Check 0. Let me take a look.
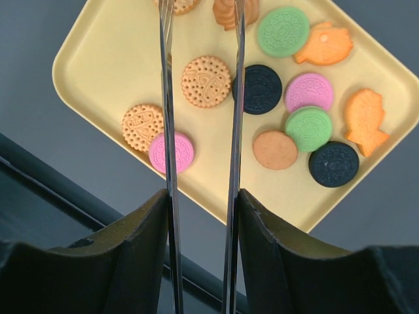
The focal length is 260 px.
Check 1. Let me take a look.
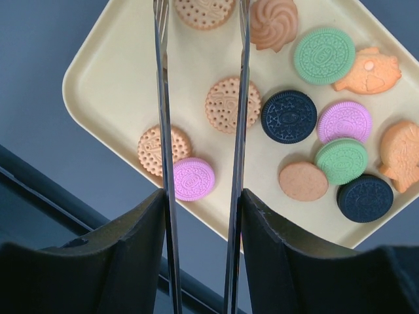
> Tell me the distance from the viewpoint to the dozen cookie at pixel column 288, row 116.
8.4 inches
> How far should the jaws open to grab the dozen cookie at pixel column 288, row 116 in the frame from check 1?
1.8 inches
